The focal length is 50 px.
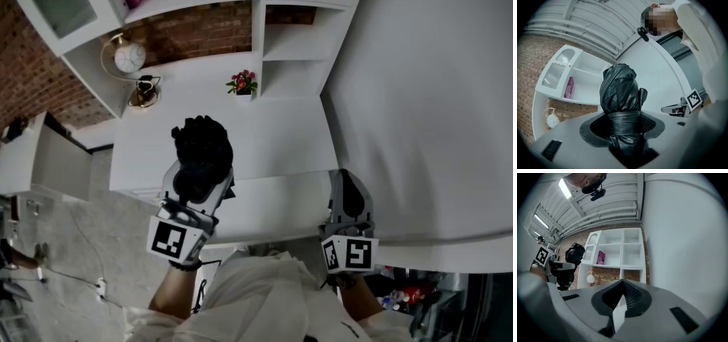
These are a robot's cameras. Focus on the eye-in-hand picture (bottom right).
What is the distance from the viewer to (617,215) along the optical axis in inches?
41.97

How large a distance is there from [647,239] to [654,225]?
1.175 ft

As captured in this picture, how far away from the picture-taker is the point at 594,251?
2.323ft

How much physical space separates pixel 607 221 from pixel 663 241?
1492 millimetres

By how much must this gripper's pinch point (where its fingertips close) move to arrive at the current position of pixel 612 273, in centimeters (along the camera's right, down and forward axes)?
(-19.8, 27.1, 80.8)

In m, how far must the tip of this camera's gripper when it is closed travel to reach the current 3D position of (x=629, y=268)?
0.500

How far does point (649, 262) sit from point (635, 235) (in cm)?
57.8

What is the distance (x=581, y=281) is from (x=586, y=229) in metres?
1.811

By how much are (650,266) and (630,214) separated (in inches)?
50.26

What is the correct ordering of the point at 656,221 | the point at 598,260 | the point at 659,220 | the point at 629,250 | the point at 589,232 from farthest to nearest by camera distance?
the point at 589,232
the point at 629,250
the point at 598,260
the point at 656,221
the point at 659,220

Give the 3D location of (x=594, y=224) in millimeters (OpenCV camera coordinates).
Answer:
(-1010, -1100, 1455)

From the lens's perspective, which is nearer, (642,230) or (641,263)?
(641,263)

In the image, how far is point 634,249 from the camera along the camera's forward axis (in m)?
0.819

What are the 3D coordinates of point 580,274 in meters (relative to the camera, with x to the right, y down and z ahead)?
(-0.728, 0.322, 0.664)

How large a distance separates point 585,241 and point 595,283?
4.130 ft

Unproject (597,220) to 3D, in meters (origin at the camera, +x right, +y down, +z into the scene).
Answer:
(-0.808, -1.093, 1.263)

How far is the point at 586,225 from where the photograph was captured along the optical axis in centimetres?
136.2

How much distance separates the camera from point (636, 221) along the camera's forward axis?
1.287 m

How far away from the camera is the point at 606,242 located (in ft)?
3.439

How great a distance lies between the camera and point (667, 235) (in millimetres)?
366

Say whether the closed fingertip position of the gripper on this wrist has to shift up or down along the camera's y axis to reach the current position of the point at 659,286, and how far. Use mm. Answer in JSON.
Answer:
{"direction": "down", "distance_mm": 301}

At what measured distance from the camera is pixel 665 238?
15.89 inches

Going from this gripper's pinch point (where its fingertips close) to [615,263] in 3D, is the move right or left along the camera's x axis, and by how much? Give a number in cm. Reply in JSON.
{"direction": "left", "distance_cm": 12.6}

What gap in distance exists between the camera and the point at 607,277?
0.893 meters

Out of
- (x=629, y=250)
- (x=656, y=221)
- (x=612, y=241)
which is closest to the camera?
(x=656, y=221)

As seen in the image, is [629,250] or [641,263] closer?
[641,263]
